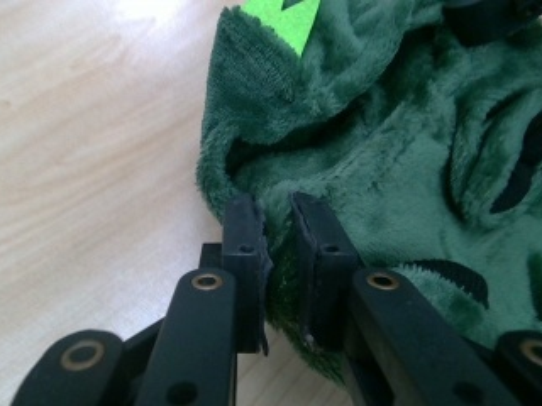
lens-to-point (271,51) distance = 11 centimeters
point (88,247) distance from lens = 16 centimeters
distance from camera to point (156,161) = 18 centimeters
